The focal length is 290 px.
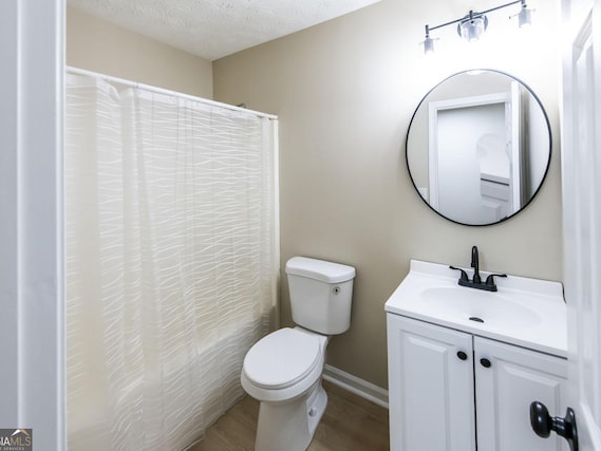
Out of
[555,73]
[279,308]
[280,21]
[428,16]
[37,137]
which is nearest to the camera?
[37,137]

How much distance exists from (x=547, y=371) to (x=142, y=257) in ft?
5.41

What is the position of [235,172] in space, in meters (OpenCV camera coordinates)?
(-0.41, -0.33, 1.82)

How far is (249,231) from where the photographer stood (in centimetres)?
196

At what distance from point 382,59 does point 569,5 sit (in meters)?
1.18

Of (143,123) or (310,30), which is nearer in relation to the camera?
(143,123)

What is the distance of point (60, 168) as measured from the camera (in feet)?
1.13

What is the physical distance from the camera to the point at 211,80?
2.47m

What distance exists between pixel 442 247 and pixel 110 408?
1.73 metres

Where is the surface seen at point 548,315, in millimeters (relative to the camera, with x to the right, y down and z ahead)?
(992, 358, 1141)

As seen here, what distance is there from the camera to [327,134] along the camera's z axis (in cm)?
187

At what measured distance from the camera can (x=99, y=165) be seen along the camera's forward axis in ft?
3.89

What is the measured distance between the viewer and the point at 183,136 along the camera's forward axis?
1.51 m

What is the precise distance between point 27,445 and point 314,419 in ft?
5.32

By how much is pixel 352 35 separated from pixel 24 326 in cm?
199

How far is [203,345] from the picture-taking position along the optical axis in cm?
168

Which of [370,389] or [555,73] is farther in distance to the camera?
[370,389]

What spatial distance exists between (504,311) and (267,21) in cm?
208

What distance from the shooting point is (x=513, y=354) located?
98cm

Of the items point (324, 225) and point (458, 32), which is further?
point (324, 225)

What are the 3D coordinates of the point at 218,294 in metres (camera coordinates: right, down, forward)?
(-0.50, 0.42, 1.75)

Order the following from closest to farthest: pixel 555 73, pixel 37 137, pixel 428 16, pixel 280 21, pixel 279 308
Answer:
pixel 37 137 → pixel 555 73 → pixel 428 16 → pixel 280 21 → pixel 279 308

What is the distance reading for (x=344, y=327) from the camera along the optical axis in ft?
5.89
